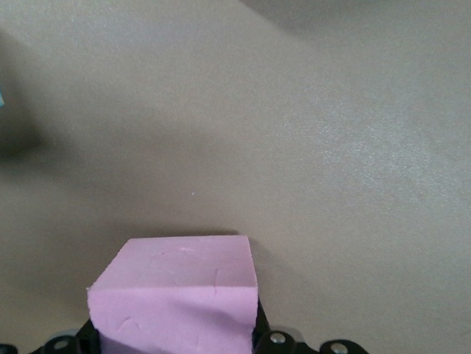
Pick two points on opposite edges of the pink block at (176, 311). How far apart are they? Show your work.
Physical size ≈ 6.0 cm
Edge pixels: (90, 314), (256, 310)
Size in pixels = √((256 − 90)² + (314 − 310)²) = 166 px
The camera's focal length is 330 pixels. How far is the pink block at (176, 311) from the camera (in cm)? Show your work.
Distance = focal length × physical size ÷ size in pixels = 330 × 6.0 ÷ 166 = 11.9 cm
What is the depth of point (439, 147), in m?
0.168
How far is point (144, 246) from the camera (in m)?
0.163
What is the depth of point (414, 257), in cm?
17.7
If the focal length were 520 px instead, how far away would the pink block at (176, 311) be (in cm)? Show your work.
Distance = focal length × physical size ÷ size in pixels = 520 × 6.0 ÷ 166 = 18.8 cm
